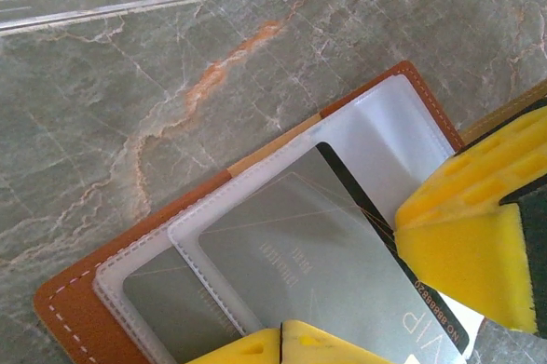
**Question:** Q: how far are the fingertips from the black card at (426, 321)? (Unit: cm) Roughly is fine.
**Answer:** 5 cm

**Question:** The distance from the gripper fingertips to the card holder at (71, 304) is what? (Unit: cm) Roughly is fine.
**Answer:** 5 cm

